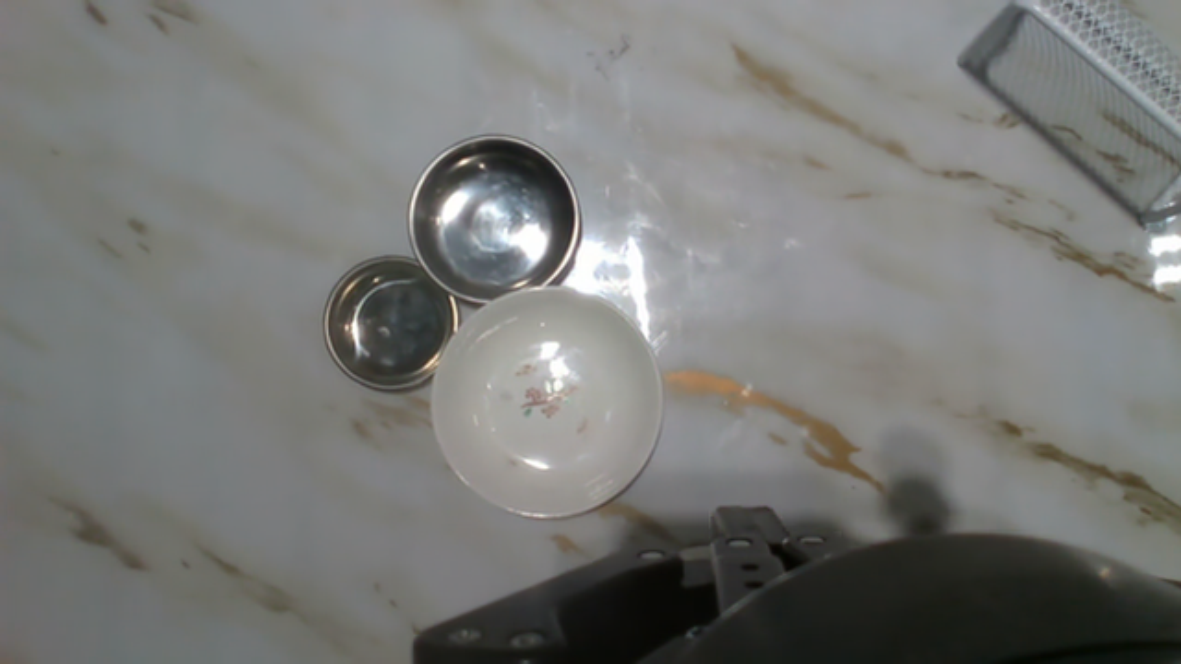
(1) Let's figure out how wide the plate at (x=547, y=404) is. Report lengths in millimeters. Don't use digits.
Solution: One hundred four millimetres.
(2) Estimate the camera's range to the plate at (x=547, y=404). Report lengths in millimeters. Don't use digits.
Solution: Three hundred eighty-one millimetres.
